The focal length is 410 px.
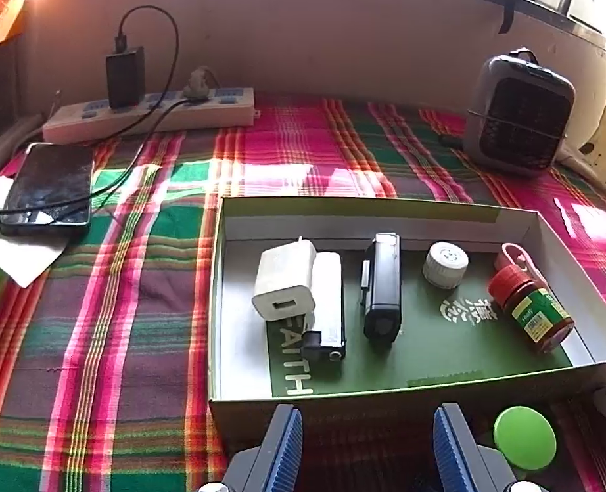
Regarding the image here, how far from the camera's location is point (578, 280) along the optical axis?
0.775ft

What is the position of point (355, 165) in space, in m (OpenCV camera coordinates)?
(0.050, -0.079, 0.388)

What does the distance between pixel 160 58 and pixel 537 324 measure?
0.55 m

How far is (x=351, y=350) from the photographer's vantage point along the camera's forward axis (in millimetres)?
210

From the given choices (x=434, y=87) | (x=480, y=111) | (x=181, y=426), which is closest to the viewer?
(x=181, y=426)

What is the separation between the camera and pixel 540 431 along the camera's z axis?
14.4 centimetres

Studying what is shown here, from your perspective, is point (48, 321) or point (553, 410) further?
point (48, 321)

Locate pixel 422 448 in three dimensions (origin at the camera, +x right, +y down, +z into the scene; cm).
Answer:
(5.5, 9.5, 16.7)

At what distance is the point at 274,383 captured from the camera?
0.19 metres

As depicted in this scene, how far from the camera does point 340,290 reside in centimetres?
23.3

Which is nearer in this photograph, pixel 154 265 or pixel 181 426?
pixel 181 426

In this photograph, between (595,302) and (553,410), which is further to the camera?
(595,302)

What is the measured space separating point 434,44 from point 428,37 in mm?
15

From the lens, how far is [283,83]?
0.54m

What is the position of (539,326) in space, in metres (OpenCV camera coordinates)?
(0.136, 0.043, 0.202)

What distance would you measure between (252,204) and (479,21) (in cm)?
47.1

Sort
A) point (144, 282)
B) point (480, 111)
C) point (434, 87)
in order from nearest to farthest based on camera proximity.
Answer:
point (144, 282), point (480, 111), point (434, 87)

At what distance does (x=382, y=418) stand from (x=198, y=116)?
0.38m

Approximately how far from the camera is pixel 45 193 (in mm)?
282

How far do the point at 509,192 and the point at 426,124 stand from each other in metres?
0.18

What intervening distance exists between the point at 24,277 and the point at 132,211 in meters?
0.11

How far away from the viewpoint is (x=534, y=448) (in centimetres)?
13.7

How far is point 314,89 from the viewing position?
55.1 centimetres
